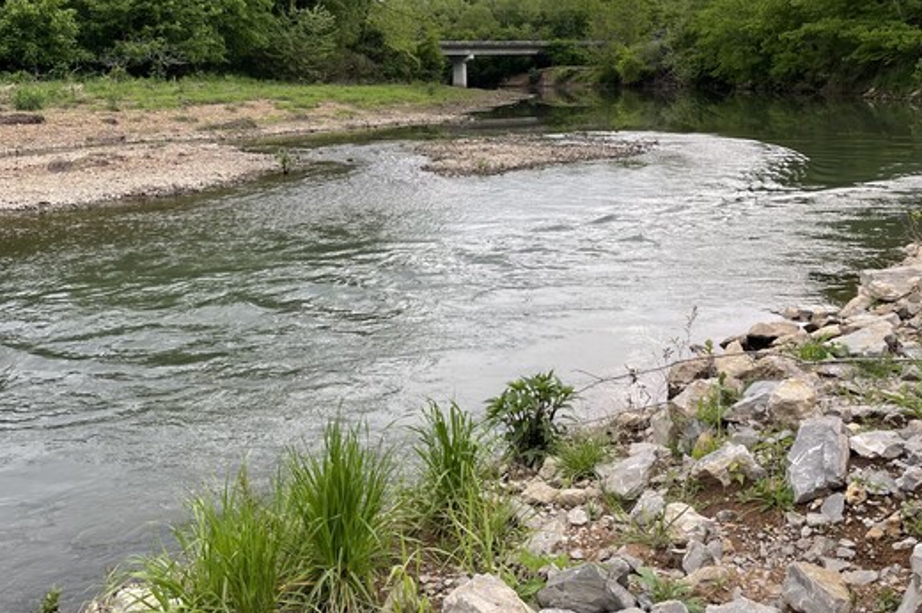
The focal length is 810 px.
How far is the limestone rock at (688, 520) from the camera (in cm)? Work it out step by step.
Edges: (663, 522), (713, 522)
Real span ≈ 28.8 cm
Span in pixels = 713 − 663 = 50 px
Distance from the camera = focal length × real span / span in pixels = 810 × 28.8 / 50 = 466.6 cm
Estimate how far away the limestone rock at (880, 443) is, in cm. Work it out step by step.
Edges: (849, 443), (904, 445)
Real span ≈ 32.6 cm
Span in pixels = √((904 − 849)² + (445 − 443)²) = 55 px
Distance from the camera = focal length × real span / span in pixels = 810 × 32.6 / 55 = 480.1 cm
